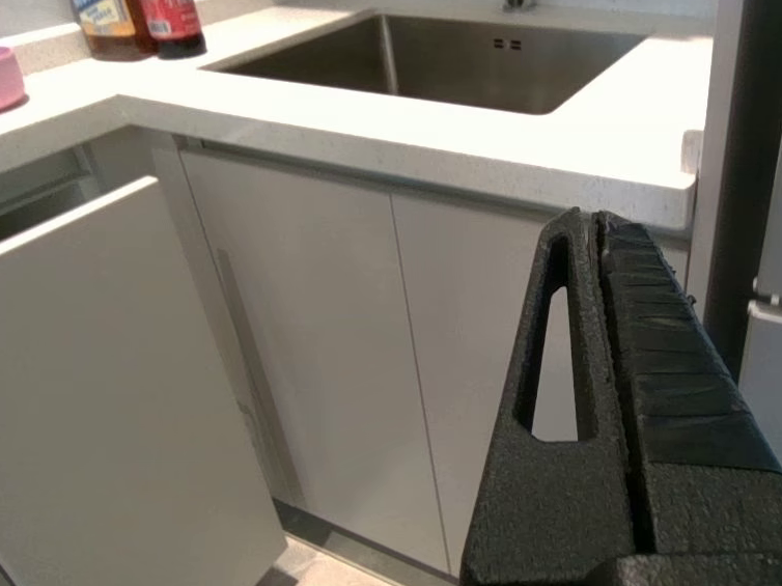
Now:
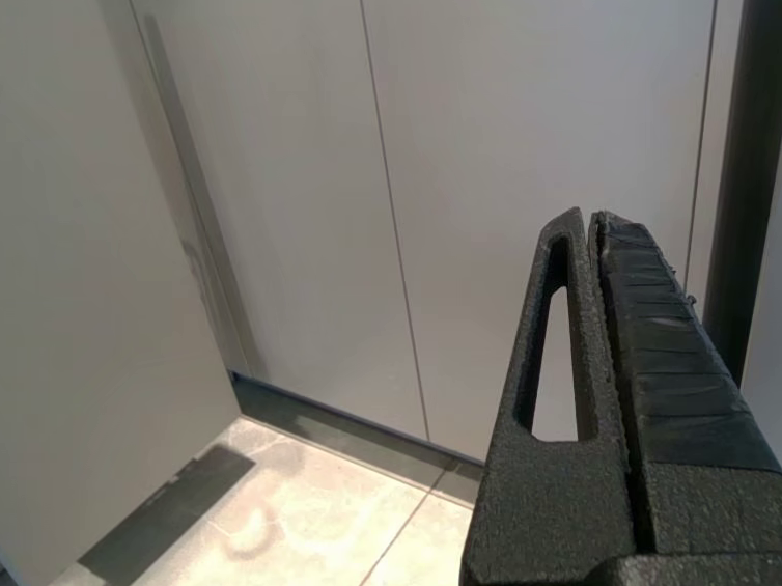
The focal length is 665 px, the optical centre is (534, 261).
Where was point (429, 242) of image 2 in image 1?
[448, 434]
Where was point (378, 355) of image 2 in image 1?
[404, 502]
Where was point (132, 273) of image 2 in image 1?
[204, 454]
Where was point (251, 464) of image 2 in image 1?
[295, 581]
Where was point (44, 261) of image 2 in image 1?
[140, 464]
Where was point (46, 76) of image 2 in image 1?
[143, 327]
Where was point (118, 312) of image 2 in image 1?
[193, 487]
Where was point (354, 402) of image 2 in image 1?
[383, 533]
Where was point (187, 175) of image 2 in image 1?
[243, 358]
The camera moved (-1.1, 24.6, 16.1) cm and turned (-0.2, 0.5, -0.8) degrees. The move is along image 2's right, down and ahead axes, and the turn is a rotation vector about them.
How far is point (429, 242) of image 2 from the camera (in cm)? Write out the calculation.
Match in image 1: (448, 434)
Lens distortion: small
Without the rotation = (448, 434) rotated by (0.2, -0.5, 0.8) degrees = (440, 430)
Shift in y = 430 − 242 = 188 px
Pixels from centre = 430 − 261 = 169 px
Depth = (focal length × move down − pixels from centre × move ahead) ÷ shift = (665 × 24.6 − 169 × 16.1) ÷ 188 = (16359 − 2720.9) ÷ 188 = 13638.1 ÷ 188 = 72.5 cm
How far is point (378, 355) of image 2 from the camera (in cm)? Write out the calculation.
Match in image 1: (404, 502)
Lens distortion: small
Without the rotation = (404, 502) rotated by (0.2, -0.5, 0.8) degrees = (395, 498)
Shift in y = 498 − 355 = 143 px
Pixels from centre = 498 − 261 = 237 px
Depth = (focal length × move down − pixels from centre × move ahead) ÷ shift = (665 × 24.6 − 237 × 16.1) ÷ 143 = (16359 − 3815.7) ÷ 143 = 12543.3 ÷ 143 = 87.7 cm
